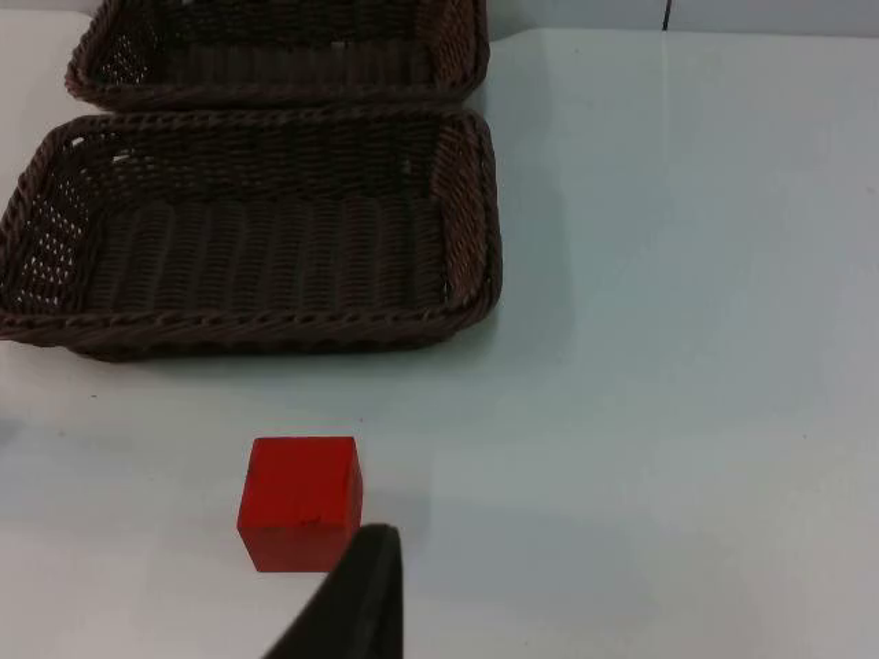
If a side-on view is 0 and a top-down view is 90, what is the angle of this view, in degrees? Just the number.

49

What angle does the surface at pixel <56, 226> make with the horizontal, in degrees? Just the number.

71

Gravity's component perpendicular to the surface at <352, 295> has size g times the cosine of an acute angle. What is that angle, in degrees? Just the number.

1

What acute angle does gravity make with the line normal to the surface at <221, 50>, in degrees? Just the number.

4

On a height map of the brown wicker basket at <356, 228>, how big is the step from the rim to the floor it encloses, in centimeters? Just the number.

5.0

